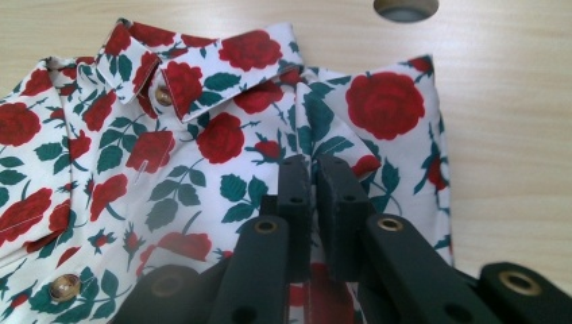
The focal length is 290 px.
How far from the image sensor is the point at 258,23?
250 millimetres

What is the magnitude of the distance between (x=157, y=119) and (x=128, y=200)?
0.191 ft

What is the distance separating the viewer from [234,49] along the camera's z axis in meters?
0.188

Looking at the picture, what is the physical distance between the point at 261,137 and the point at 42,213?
13.6 centimetres

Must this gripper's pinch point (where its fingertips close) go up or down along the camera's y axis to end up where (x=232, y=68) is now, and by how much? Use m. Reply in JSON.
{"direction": "up", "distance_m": 0.065}

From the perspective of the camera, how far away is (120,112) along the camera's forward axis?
0.197 meters

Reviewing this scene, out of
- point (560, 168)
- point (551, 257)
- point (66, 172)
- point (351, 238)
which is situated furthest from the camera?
point (66, 172)

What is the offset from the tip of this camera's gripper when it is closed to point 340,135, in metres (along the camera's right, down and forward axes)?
(0.018, -0.019, 0.029)

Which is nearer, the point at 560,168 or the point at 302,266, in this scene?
the point at 302,266

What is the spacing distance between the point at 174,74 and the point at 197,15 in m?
0.122

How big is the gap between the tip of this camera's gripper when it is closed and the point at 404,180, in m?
0.054

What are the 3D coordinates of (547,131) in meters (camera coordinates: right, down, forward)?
(0.146, -0.017, 0.163)

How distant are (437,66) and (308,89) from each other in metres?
0.101

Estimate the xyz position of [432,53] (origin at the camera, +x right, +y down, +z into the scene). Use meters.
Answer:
(0.103, -0.076, 0.205)

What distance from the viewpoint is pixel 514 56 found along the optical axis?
0.194m

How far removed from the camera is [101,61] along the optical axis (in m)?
0.212

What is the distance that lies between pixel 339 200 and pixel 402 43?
0.182 m

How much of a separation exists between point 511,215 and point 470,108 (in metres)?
0.068

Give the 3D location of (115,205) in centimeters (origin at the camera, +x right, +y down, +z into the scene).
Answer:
(-9.8, 2.6, 16.9)

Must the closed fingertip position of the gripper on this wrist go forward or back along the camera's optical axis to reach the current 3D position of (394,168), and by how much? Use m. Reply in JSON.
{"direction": "forward", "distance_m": 0.029}

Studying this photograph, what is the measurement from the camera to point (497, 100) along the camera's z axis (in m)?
0.178

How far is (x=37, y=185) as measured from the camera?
18.7 cm

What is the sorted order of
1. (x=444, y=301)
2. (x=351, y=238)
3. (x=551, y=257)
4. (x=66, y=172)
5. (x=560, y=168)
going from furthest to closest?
(x=66, y=172), (x=560, y=168), (x=551, y=257), (x=351, y=238), (x=444, y=301)

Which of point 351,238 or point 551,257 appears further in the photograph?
point 551,257

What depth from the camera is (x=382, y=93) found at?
159 mm

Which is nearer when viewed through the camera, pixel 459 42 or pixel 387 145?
pixel 387 145

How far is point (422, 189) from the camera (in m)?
0.136
